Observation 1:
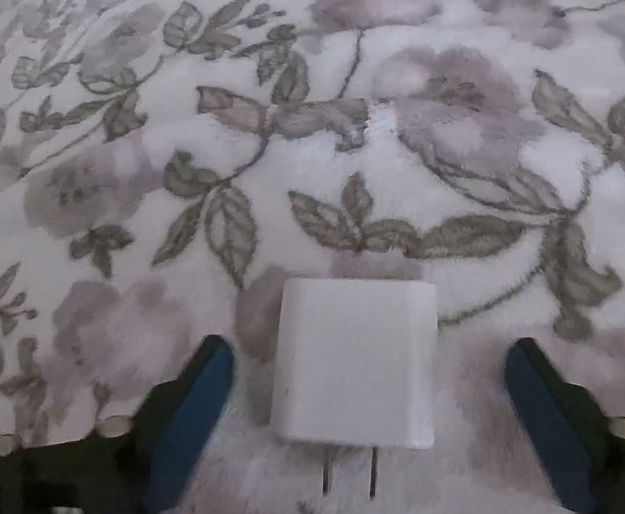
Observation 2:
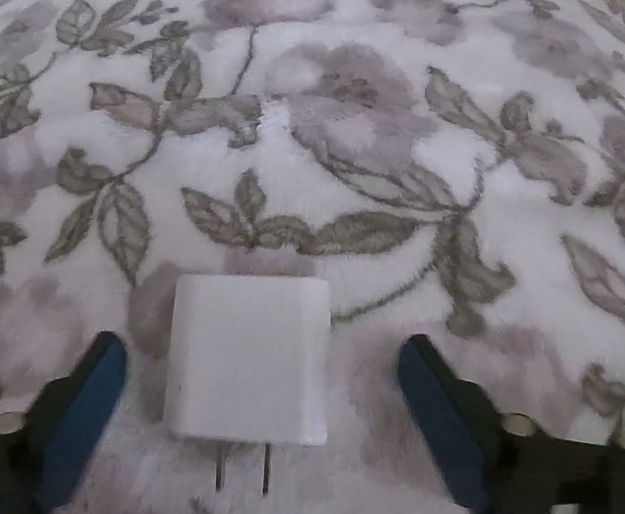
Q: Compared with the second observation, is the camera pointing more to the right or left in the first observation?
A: left
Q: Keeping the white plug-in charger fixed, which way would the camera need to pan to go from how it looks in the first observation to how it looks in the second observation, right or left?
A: right
